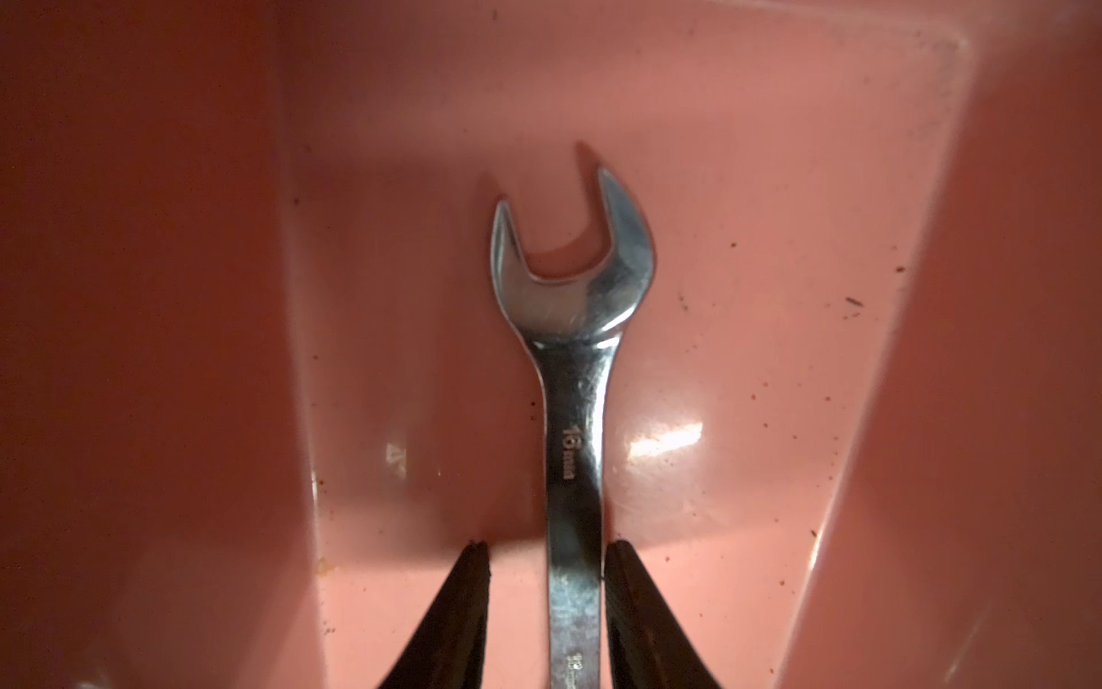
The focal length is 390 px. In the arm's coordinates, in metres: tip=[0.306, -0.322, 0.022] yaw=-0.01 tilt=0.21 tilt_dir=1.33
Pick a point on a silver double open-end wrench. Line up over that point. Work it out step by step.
Silver double open-end wrench: at (568, 317)
Going straight down, the gripper lands at: (547, 560)
Gap right in the picture ≈ 0.004 m
Gap up in the picture ≈ 0.057 m
Picture right, in the arm's axes = (cos(yaw), sin(yaw)) = (cos(-0.01), sin(-0.01)) = (1.000, -0.010)
Picture up, in the arm's axes = (-sin(yaw), cos(yaw)) = (0.010, 1.000)
Move = gap right × picture right + gap up × picture up = 0.004 × (1.000, -0.010) + 0.057 × (0.010, 1.000) = (0.005, 0.057) m
Goal = tip + move = (0.306, -0.322) + (0.005, 0.057) = (0.311, -0.265) m
Distance to move = √(0.005² + 0.057²) = 0.057 m
Lined up already (within 0.02 m)? 0.057 ≥ 0.02, so no
